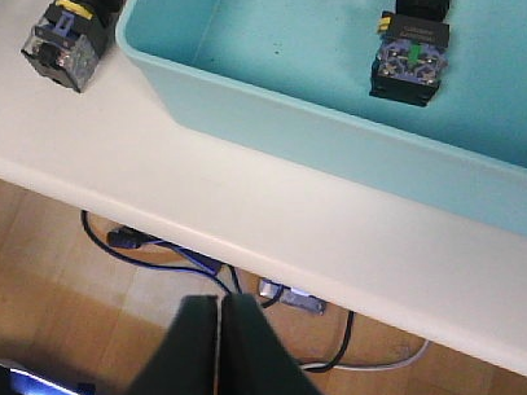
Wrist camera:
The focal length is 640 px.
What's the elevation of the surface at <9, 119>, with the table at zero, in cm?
0.0 cm
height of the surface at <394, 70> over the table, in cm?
3.5 cm
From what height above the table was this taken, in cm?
35.2 cm
